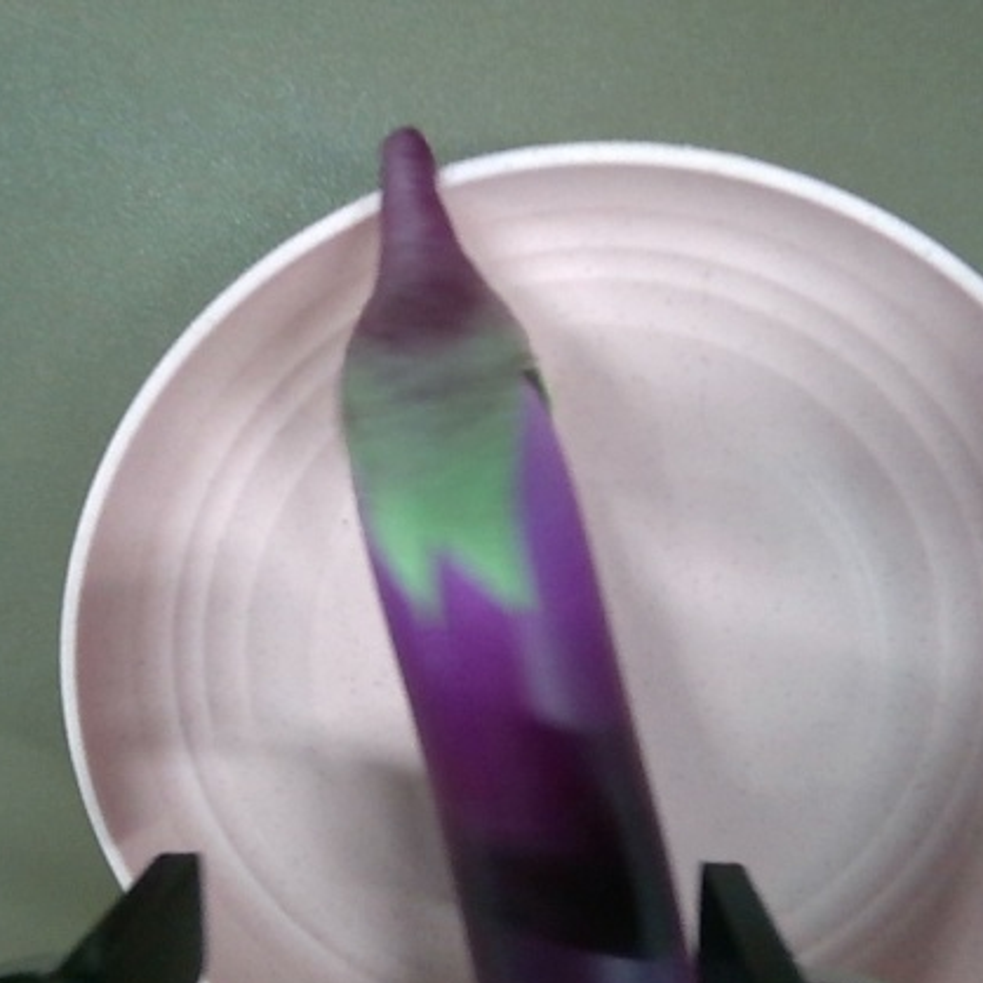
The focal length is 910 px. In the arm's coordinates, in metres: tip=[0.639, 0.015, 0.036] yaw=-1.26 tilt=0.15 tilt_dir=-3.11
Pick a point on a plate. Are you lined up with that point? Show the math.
Plate: at (864, 527)
Where the gripper would land: (451, 919)
Error right in the picture ≈ 0.079 m
Error up in the picture ≈ 0.065 m
Picture right, in the arm's axes = (cos(yaw), sin(yaw)) = (cos(-1.26), sin(-1.26)) = (0.306, -0.952)
Picture up, in the arm's axes = (-sin(yaw), cos(yaw)) = (0.952, 0.306)
Move = error right * picture right + error up * picture up = 0.079 * (0.306, -0.952) + 0.065 * (0.952, 0.306) = (0.086, -0.055) m
Goal = tip + move = (0.639, 0.015) + (0.086, -0.055) = (0.725, -0.040) m
Length of the move = sqrt(0.086^2 + (-0.055)^2) = 0.102 m
Lined up (within 0.02 m)? 0.102 >= 0.02, so no
